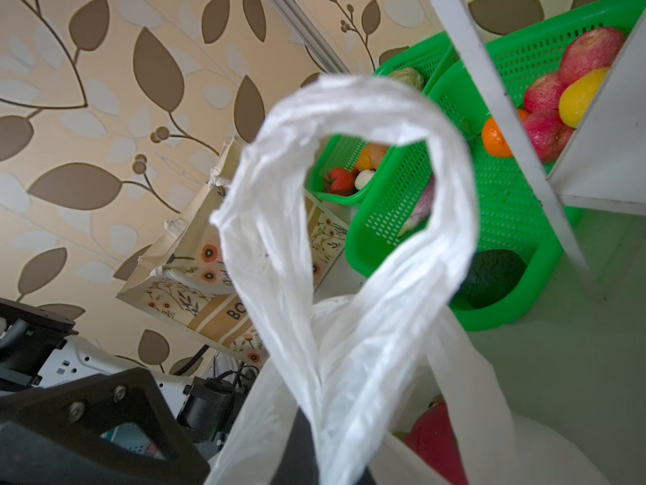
Input: So how far away from us is the point at (149, 404) in this picture? Tell me briefly.
Output: I'd estimate 0.15 meters.
Input: distance from camera to the point at (65, 310)? Tell me briefly.
Output: Approximately 0.61 meters.
Input: More than 0.15 meters between the camera and the point at (547, 240)? Reply YES or NO.
Output: YES
